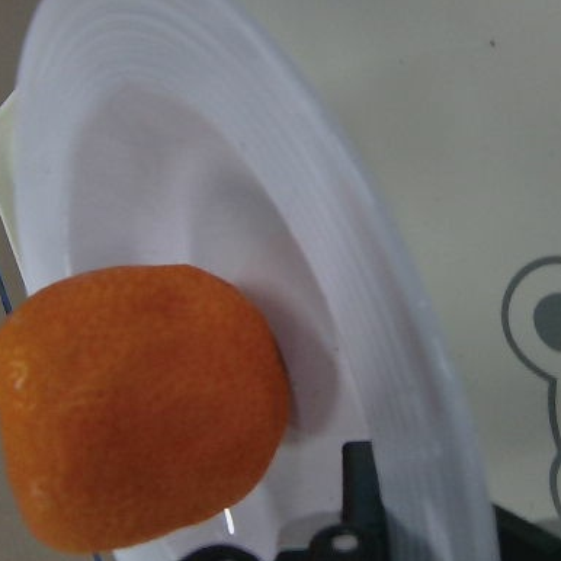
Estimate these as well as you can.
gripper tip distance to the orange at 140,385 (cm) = 7.2
